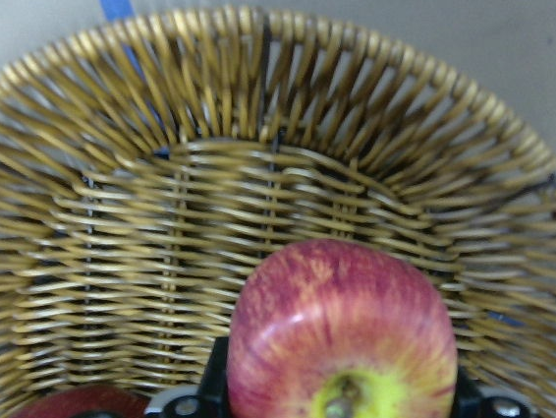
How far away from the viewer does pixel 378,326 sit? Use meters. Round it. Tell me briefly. Pixel 378,326 appears at a camera distance of 0.11 m.
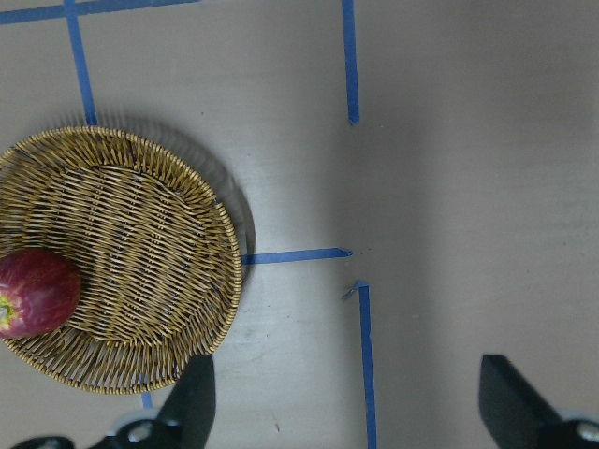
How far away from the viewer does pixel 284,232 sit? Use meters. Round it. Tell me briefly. Pixel 284,232 appears at a camera distance of 0.41 m.
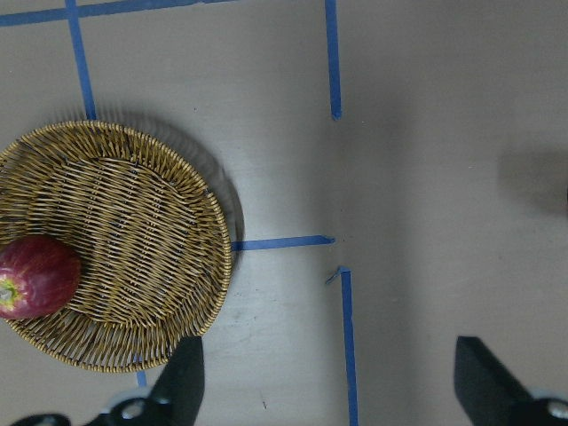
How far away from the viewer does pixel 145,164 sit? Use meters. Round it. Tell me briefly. Pixel 145,164 appears at a camera distance of 0.40 m.
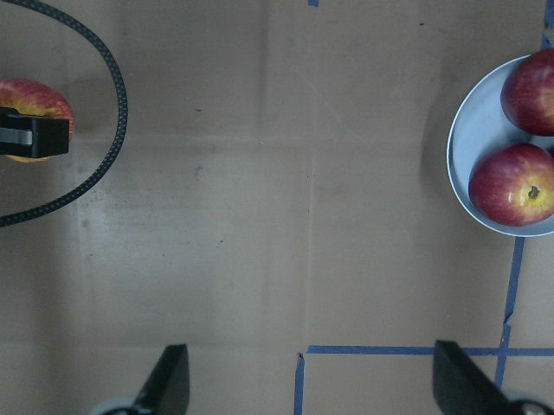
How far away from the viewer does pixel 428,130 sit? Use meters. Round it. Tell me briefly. Pixel 428,130 appears at a camera distance of 0.42 m.
